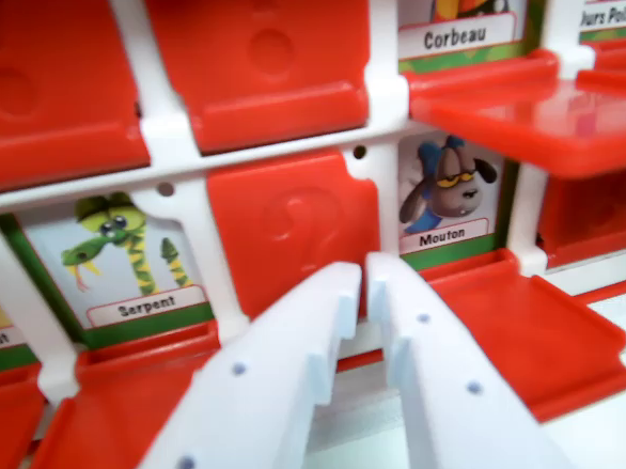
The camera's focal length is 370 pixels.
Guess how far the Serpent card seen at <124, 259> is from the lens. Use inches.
2.7 inches.
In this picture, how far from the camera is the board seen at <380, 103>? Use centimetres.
5.5 centimetres.
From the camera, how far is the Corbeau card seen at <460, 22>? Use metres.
0.060 metres.
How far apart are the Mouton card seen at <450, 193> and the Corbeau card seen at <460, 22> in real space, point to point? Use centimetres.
3.2 centimetres.
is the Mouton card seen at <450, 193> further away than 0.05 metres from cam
Yes.
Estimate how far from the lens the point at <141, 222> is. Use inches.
2.6 inches.
